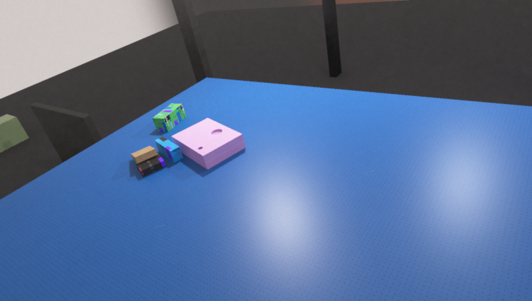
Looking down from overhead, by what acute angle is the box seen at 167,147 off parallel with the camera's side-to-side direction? 50°.
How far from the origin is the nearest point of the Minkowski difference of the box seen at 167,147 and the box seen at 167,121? 10.8 centimeters.
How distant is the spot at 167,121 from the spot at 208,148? 30.9 centimeters.
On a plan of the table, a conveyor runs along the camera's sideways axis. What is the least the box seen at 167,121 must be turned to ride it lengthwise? 66°.
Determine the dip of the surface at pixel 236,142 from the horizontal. 89°.
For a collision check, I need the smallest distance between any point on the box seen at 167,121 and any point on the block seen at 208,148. 13.2 centimeters.
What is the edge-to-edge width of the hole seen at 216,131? 3.5 centimeters.
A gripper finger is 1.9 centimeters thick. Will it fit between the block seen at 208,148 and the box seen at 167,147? Nope.
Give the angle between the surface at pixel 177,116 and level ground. 90°.
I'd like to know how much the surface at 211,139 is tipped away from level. 0°.
